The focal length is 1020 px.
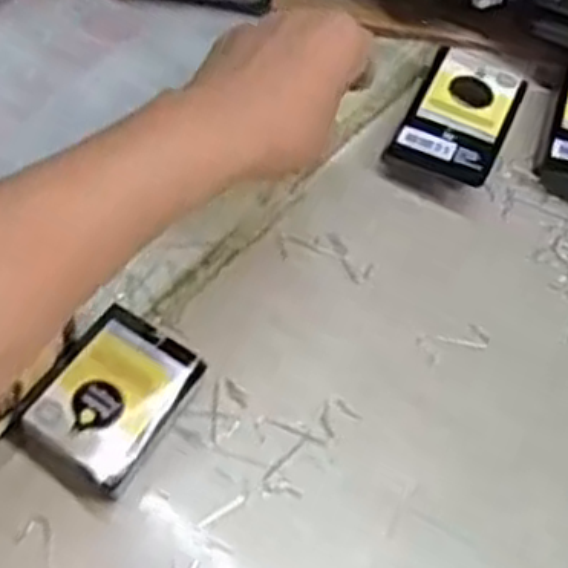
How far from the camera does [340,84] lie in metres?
0.46

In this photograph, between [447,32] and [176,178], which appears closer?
[176,178]

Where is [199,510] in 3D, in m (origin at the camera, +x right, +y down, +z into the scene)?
(-0.037, 0.096, 0.460)

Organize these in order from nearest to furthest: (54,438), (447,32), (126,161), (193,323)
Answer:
(126,161), (54,438), (193,323), (447,32)

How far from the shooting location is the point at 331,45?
450 mm

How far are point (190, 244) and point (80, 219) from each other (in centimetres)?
18.2

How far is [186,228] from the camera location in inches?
21.27

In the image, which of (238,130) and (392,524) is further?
(392,524)

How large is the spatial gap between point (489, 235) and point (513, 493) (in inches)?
5.67

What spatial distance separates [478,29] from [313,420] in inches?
12.17

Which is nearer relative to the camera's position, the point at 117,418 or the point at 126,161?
the point at 126,161

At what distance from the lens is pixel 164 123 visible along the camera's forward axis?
15.91 inches

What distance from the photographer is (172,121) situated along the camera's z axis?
405mm

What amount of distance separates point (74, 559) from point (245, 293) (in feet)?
0.51

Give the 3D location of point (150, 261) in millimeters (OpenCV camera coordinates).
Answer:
(-69, -12, 526)

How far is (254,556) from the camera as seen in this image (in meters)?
0.45

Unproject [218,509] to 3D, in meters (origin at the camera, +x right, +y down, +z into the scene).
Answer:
(-0.030, 0.095, 0.462)

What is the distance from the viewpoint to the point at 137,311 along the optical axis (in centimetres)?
50.6

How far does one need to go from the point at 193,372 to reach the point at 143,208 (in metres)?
0.12

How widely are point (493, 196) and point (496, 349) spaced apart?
0.10 metres

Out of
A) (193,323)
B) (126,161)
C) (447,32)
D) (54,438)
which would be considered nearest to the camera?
(126,161)

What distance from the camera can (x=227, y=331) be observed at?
0.51 metres

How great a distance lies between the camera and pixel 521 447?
1.636 ft
